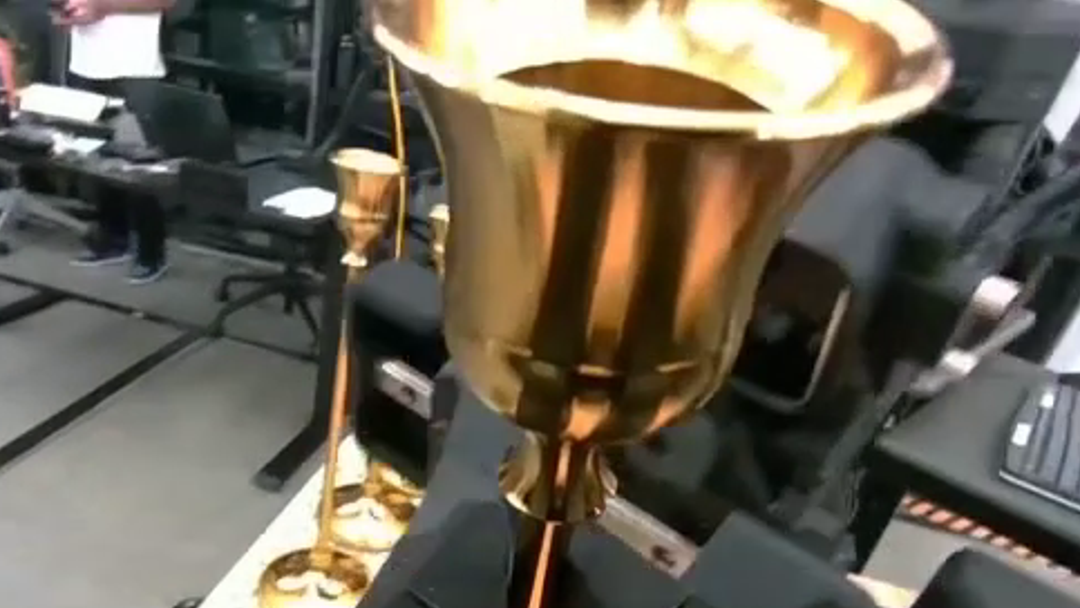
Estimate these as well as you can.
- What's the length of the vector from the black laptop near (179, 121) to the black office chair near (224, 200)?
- 44.2 cm
